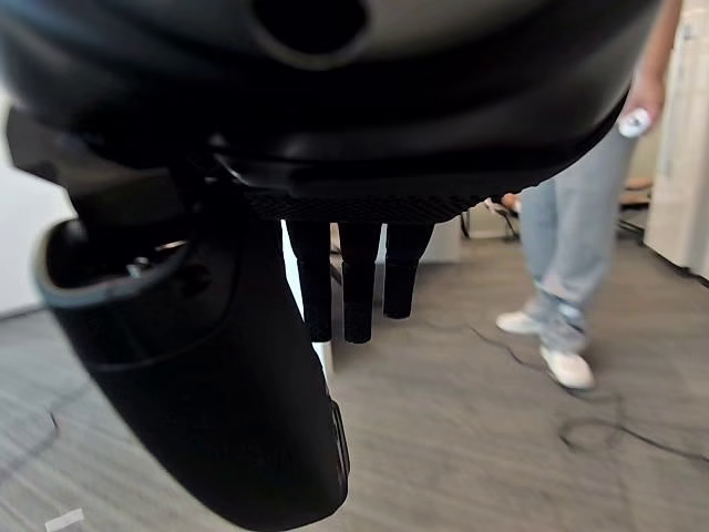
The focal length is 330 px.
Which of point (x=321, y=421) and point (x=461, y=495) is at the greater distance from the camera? point (x=461, y=495)
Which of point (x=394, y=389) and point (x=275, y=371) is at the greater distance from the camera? point (x=394, y=389)
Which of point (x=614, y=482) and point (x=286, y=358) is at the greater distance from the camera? point (x=614, y=482)
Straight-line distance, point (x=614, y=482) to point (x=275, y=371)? 918 mm
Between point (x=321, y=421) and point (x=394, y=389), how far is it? 1038 mm
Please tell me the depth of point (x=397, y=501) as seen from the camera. 713 mm
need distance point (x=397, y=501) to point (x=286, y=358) 795 mm
